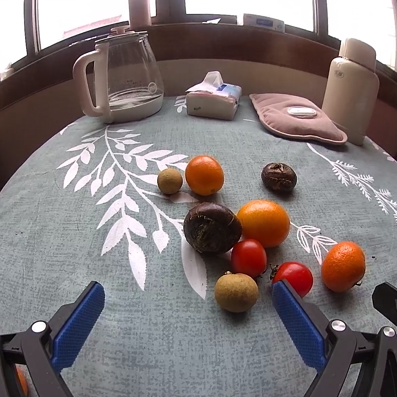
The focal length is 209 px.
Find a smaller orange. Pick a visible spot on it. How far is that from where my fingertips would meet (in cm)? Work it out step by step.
Where the fingertips would meet: at (187, 277), depth ≈ 13.1 cm
Smaller orange: at (204, 175), depth ≈ 19.0 cm
Forward = object depth - fingertip depth = 19.0 - 13.1 = 5.9 cm
Right of the fingertips ≈ 1.6 cm
Down from the fingertips ≈ -7.9 cm
Straight-line distance = √(forward² + right² + down²) = √(5.9² + 1.6² + (-7.9)²) = 10.0 cm
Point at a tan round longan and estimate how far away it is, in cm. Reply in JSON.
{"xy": [235, 292], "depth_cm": 11.5}
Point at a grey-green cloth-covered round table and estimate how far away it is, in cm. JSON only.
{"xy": [128, 355], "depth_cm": 10.7}
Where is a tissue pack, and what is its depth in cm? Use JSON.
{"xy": [213, 97], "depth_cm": 32.7}
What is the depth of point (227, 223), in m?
0.137
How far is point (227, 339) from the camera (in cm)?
11.4
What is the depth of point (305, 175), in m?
0.230
